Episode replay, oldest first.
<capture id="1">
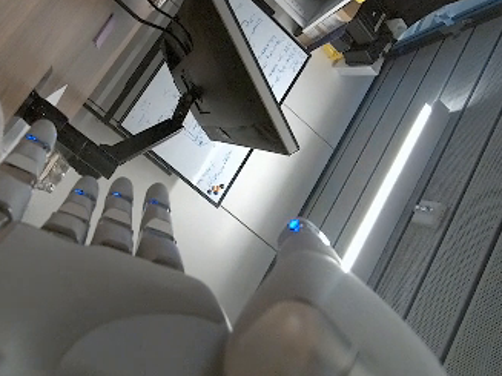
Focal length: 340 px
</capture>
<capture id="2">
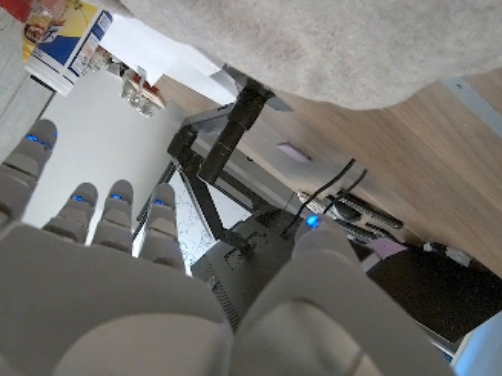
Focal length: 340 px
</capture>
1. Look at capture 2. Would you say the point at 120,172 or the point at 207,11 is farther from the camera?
the point at 120,172
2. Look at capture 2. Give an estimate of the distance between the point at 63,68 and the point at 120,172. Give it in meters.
1.47 metres
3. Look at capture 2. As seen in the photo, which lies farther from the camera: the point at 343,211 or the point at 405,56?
the point at 343,211
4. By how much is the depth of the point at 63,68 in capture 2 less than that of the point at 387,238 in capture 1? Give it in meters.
1.33 metres
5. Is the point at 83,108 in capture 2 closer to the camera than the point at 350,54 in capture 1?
yes
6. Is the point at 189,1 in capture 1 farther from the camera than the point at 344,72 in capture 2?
yes
